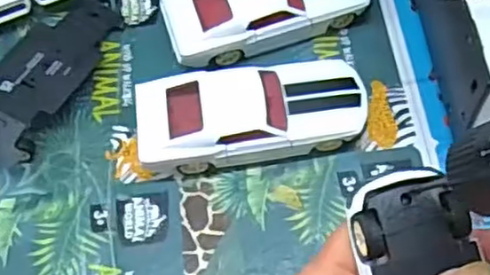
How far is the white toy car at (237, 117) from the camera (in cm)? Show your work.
Endpoints: (136, 132), (368, 95)
Real size: about 13.5 cm
Apparent size = sqrt((368 - 136)^2 + (132 - 95)^2) = 235 px
Focal length: about 640 px
Depth = focal length * real size / apparent size = 640 * 13.5 / 235 = 36.8 cm
